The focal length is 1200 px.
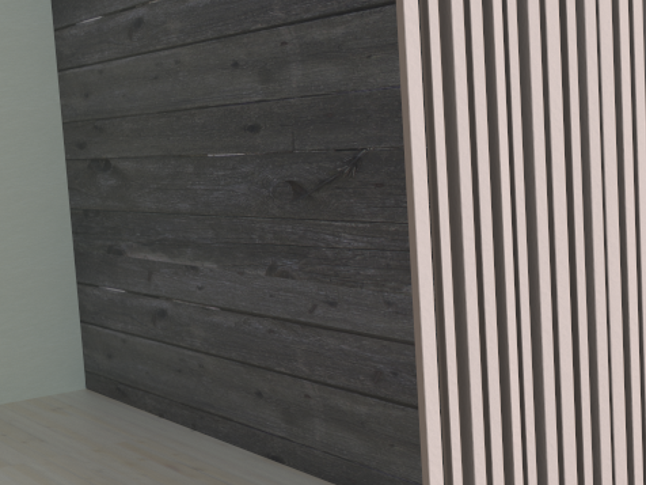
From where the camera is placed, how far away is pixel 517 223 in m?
1.41

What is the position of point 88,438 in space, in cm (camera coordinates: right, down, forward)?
(-80, 67, 408)

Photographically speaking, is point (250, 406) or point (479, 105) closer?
point (479, 105)

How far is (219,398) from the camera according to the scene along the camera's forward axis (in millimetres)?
3915

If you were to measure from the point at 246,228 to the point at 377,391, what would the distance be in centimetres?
76

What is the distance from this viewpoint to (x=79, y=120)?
4637mm

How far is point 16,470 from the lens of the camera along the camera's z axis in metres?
3.73

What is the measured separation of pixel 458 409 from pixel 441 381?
5 centimetres

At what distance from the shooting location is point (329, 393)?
11.0 ft

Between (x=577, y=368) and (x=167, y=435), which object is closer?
(x=577, y=368)

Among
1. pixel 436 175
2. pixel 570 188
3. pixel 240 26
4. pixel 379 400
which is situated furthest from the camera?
pixel 240 26

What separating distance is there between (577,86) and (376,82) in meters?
1.59

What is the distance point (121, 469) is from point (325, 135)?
124 cm

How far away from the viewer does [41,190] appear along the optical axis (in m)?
4.75

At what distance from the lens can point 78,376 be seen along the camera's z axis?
4874mm

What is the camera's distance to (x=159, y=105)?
4042 mm

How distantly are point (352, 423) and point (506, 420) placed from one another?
186 centimetres

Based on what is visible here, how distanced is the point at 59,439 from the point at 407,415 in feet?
5.06

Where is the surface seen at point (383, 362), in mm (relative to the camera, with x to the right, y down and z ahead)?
(157, 310, 3116)

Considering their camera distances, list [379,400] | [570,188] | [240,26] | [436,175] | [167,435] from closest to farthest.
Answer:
[436,175]
[570,188]
[379,400]
[240,26]
[167,435]

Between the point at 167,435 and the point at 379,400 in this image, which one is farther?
the point at 167,435

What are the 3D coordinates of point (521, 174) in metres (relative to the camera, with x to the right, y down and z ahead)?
(0.23, -0.08, 1.41)

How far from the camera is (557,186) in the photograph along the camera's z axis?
1.44 metres
